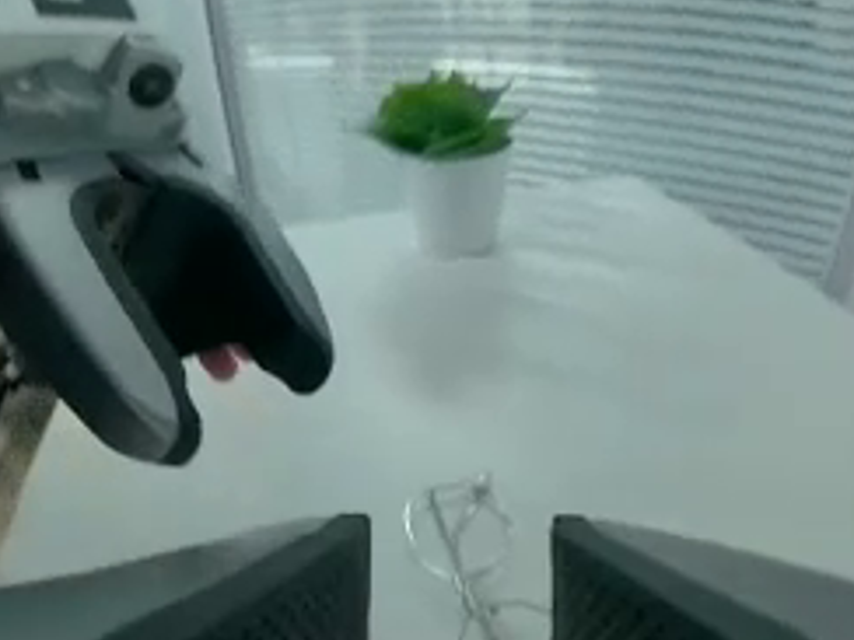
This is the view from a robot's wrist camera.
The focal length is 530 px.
- How wide is the white pot at pixel (453, 194) from the gripper's point of view? Answer in a sentence.
- The true width of the white pot at pixel (453, 194) is 3.1 inches.
